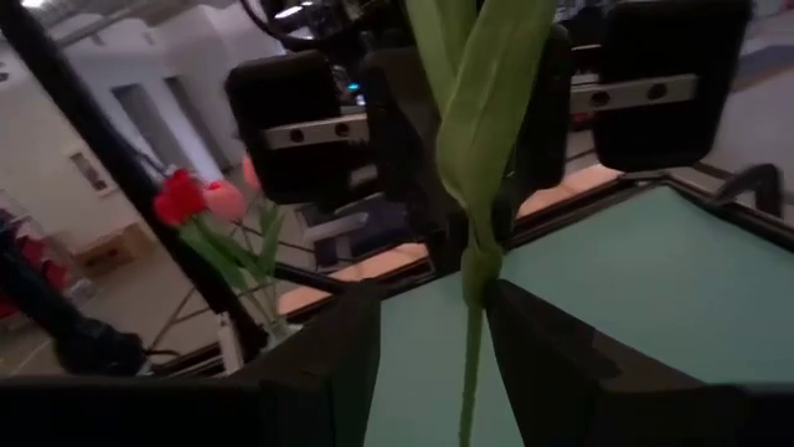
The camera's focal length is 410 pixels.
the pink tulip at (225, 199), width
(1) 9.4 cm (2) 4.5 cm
2
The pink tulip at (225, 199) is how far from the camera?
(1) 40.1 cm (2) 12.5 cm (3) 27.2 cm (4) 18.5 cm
1
